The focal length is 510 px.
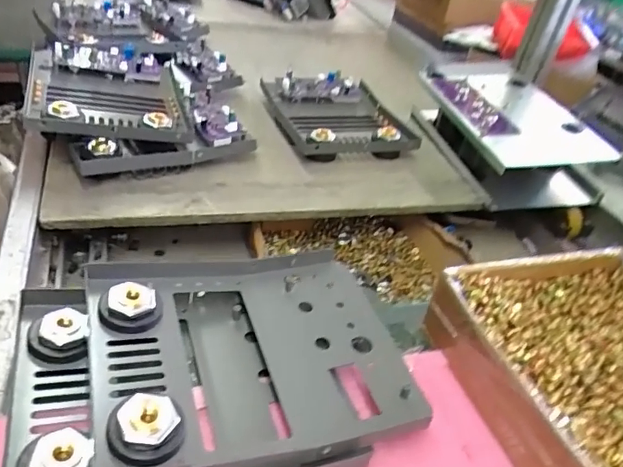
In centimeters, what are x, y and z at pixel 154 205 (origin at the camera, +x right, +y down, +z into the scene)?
(-14.9, -2.7, 48.7)

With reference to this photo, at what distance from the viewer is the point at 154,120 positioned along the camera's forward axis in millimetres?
520

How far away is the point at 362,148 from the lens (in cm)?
60.1

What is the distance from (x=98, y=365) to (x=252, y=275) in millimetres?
132

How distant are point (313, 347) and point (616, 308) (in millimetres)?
231

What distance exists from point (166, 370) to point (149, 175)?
27.6 centimetres

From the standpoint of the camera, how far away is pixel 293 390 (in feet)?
1.065

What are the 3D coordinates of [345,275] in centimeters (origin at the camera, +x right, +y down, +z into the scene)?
(2.7, 3.3, 40.3)

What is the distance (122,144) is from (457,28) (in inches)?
27.00

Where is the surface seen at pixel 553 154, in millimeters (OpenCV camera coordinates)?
(261, -86, 559)

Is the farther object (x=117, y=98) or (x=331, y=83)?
(x=331, y=83)

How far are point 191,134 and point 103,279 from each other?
0.233 metres

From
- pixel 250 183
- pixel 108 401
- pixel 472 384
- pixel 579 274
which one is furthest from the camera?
pixel 250 183

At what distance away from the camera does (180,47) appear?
2.300 ft

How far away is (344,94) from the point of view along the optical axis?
0.703m

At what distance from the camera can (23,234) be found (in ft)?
1.360

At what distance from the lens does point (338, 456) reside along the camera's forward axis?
0.897 ft

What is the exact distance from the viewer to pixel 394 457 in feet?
0.973

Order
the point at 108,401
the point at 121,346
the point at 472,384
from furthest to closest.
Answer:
the point at 472,384, the point at 121,346, the point at 108,401

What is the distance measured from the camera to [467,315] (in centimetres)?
33.7

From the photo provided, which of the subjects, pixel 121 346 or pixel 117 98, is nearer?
pixel 121 346

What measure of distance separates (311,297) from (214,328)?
7.3 centimetres

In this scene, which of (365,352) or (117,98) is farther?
(117,98)
